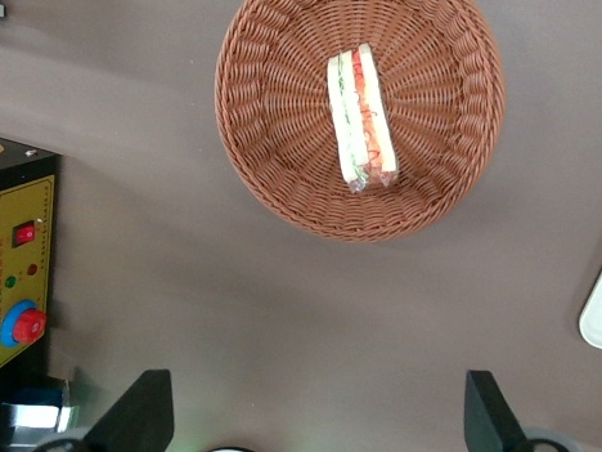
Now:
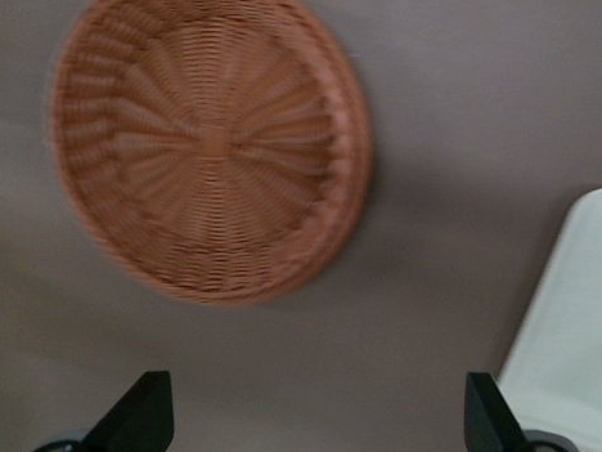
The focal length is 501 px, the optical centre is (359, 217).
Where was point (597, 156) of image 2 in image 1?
out of view
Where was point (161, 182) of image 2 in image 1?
[303, 137]
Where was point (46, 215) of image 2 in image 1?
[188, 169]
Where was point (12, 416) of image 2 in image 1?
[142, 351]
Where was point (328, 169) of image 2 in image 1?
[459, 124]
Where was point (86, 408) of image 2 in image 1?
[213, 343]
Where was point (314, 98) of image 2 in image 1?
[447, 63]
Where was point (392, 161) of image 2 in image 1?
[508, 118]
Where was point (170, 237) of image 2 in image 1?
[309, 186]
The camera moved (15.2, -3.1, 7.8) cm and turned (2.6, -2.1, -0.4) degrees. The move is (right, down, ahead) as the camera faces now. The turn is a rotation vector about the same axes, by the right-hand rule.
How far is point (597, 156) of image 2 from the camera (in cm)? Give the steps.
Same point in image 1: out of view, so can't triangulate
Depth ≈ 43.4 cm
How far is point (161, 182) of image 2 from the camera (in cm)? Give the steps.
Same point in image 1: (303, 137)
Lens distortion: small
With the camera's turn undone = (303, 137) rotated by (-2.6, 2.1, 0.4) degrees = (322, 160)
Disparity in x = 322 - 161 = 161 px
Pixels from centre = 322 - 359 = -37 px
Depth = (focal length * move right - pixels from centre * move ahead) / disparity = (501 * 15.2 - (-37) * 7.8) / 161 = (7615.2 - (-288.6)) / 161 = 7903.8 / 161 = 49.1 cm
